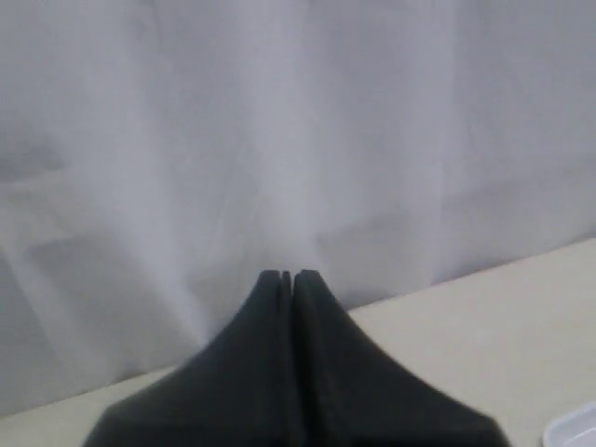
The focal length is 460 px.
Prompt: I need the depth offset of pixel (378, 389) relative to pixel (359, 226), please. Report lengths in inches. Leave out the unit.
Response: -20.9

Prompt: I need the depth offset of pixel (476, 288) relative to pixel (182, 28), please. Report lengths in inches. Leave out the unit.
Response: 7.6

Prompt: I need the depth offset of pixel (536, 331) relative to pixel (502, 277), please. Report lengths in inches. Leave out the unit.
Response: -3.6

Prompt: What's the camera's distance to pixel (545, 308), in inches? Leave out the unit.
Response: 23.1

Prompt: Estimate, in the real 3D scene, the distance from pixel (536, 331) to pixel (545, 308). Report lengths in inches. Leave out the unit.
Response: 1.7

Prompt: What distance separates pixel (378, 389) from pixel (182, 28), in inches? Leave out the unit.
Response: 17.5

